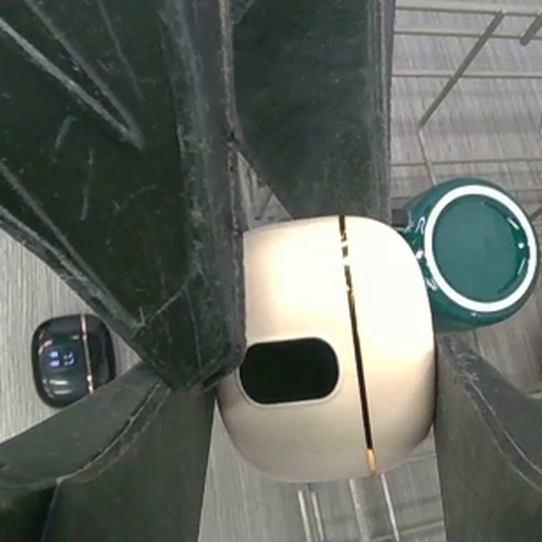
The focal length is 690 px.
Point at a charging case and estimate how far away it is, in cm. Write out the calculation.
Pixel: (327, 401)
Endpoints: (326, 217), (326, 479)
Span in pixels = 479 - 217 = 262 px
Physical span ≈ 5.2 cm
Depth = focal length · physical span / span in pixels = 690 · 5.2 / 262 = 13.7 cm
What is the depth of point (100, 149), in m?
0.090
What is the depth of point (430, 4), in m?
0.376
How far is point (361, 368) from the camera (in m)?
0.129
